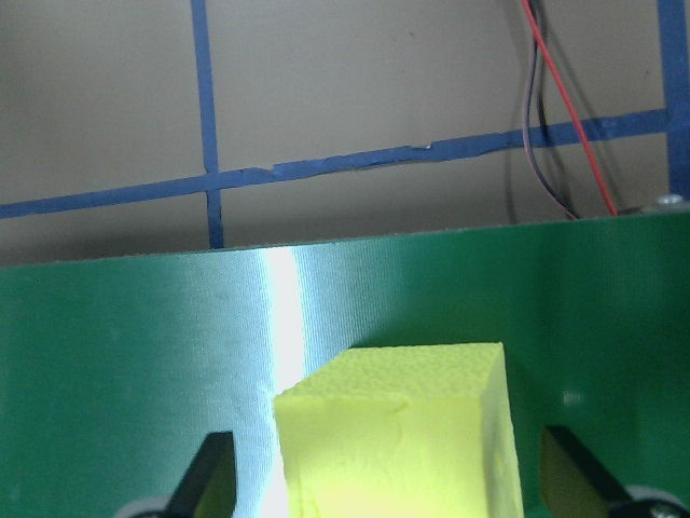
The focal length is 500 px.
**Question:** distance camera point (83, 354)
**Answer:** 245 mm or so.

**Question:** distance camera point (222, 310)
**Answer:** 217 mm or so.

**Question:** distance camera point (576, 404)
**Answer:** 167 mm or so.

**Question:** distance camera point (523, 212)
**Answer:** 238 mm or so.

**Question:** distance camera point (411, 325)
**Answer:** 187 mm or so.

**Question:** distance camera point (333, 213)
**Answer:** 273 mm or so.

